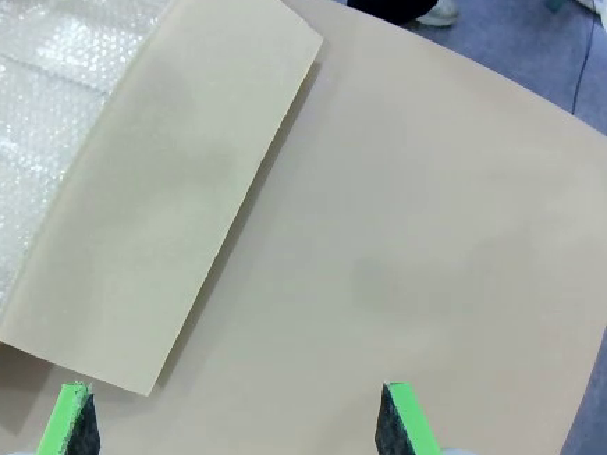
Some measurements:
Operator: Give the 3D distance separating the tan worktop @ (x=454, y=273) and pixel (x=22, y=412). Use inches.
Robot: 15.4 inches.
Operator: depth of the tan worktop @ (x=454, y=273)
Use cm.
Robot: 41.1 centimetres.
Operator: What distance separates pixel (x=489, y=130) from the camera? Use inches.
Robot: 17.5 inches.
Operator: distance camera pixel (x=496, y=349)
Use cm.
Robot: 39.7 centimetres.
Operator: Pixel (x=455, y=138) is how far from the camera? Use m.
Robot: 0.440 metres.
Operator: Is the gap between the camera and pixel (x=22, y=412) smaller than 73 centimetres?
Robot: Yes.
